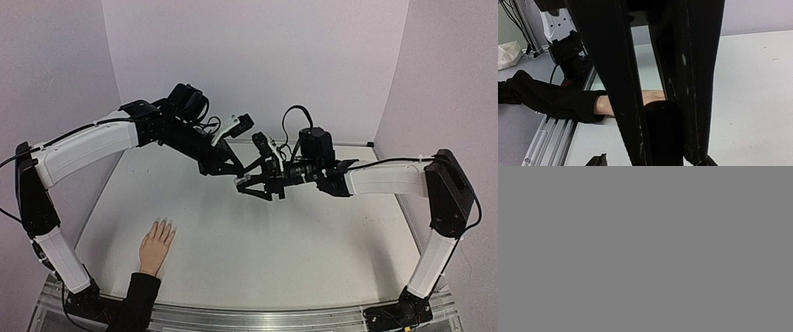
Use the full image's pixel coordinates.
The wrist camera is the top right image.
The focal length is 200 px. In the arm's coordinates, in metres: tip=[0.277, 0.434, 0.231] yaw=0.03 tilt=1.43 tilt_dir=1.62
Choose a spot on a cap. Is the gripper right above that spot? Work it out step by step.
Cap: pixel (664, 145)
Where the gripper would land: (656, 161)
Offset right in the picture ≈ 0.007 m
Offset up in the picture ≈ -0.010 m, after correcting for the viewing angle (in raw pixels, the point is above the landing spot)
Picture right, in the arm's axes = (cos(yaw), sin(yaw)) = (cos(0.03), sin(0.03)) = (1.000, 0.030)
Picture up, in the arm's axes = (-sin(yaw), cos(yaw)) = (-0.030, 1.000)
Move = offset right × picture right + offset up × picture up = 0.007 × (1.000, 0.030) + (-0.010) × (-0.030, 1.000) = (0.007, -0.010) m
New position = tip + move = (0.277, 0.434) + (0.007, -0.010) = (0.284, 0.424) m
Distance to move = √(0.007² + (-0.010)²) = 0.012 m
Lined up (within 0.02 m)? 0.012 < 0.02, so yes
